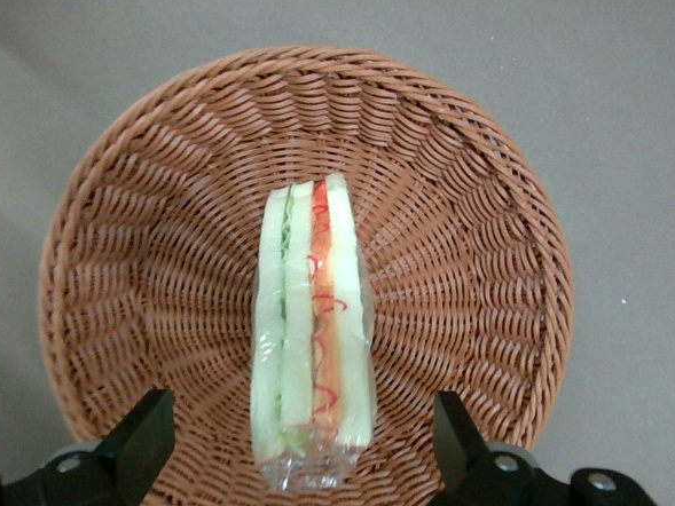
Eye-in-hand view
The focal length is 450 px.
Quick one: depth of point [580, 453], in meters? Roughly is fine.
around 0.31 meters
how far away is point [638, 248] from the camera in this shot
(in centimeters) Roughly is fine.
around 29 centimeters
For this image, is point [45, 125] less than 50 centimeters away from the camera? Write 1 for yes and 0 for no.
1
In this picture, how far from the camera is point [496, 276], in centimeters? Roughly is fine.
around 27 centimeters
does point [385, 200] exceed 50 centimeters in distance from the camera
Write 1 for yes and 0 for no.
0
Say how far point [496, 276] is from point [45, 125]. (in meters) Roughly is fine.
around 0.30 meters
